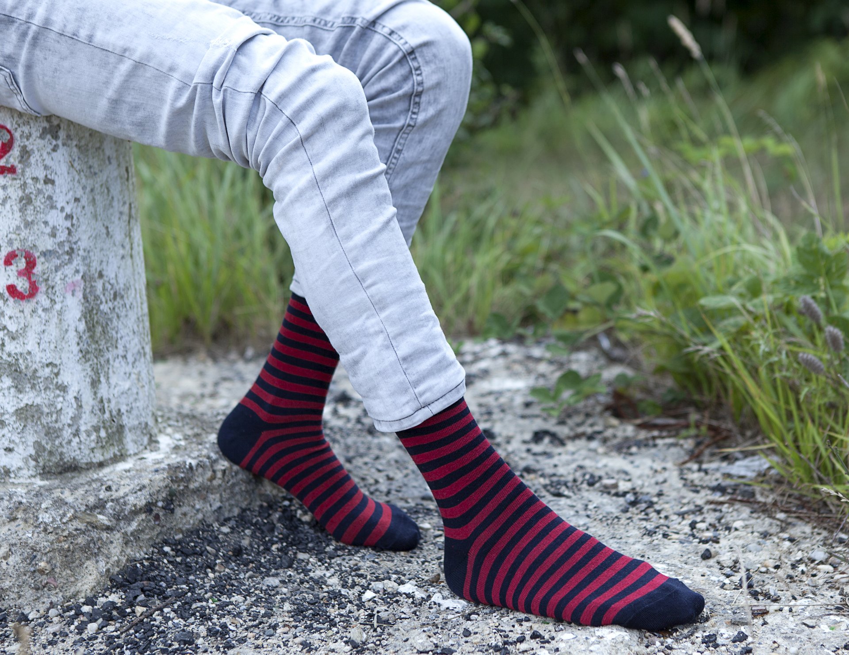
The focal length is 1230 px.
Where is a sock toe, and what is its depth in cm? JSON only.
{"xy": [663, 608], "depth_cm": 122.3}
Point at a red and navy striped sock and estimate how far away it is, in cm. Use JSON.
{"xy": [530, 541], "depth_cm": 129.0}
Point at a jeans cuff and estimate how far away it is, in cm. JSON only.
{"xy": [423, 411], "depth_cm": 119.2}
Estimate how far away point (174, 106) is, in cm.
118.4
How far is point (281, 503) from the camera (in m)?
1.541
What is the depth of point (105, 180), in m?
1.381
